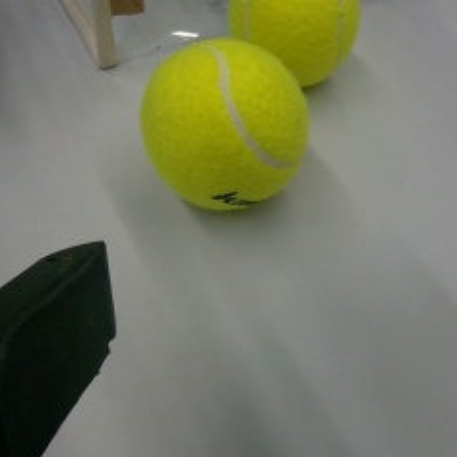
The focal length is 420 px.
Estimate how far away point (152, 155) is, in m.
0.157
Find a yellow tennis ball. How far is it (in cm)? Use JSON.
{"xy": [225, 115], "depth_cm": 14.0}
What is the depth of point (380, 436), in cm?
14.7
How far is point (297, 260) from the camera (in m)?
0.180
